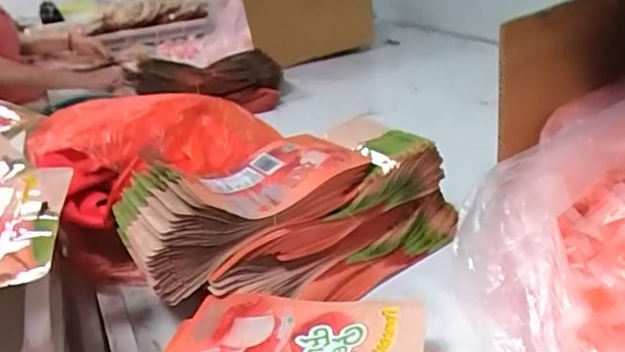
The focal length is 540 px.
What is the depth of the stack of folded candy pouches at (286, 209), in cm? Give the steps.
Edge pixels: (119, 235), (445, 175)
True span ≈ 37.3 cm
Span in pixels = √((445 - 119)² + (235 - 175)²) = 331 px
Depth = focal length × true span / span in pixels = 540 × 37.3 / 331 = 60.9 cm
